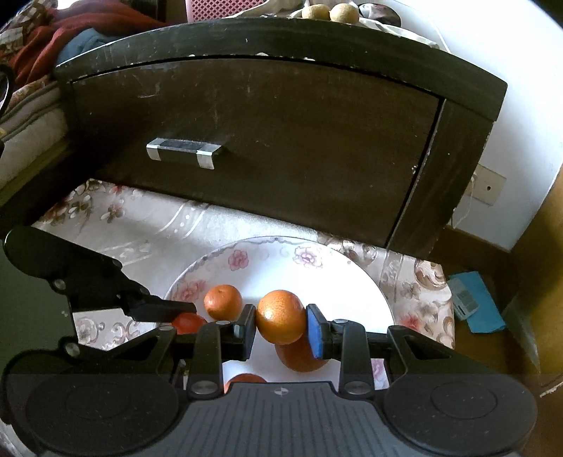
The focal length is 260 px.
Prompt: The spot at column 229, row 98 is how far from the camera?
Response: 19 cm.

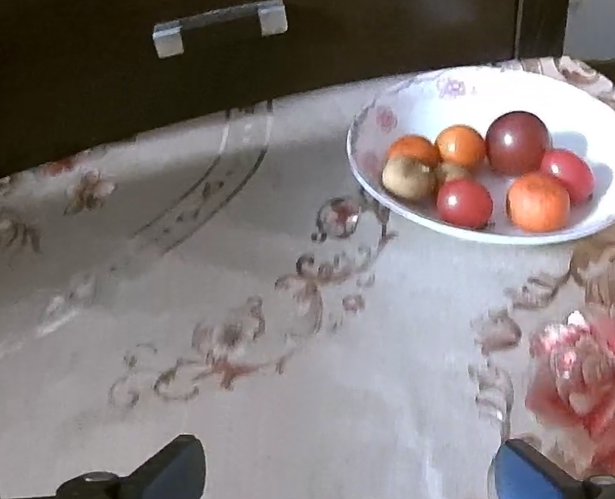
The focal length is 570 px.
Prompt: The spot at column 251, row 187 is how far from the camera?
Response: 35 cm.

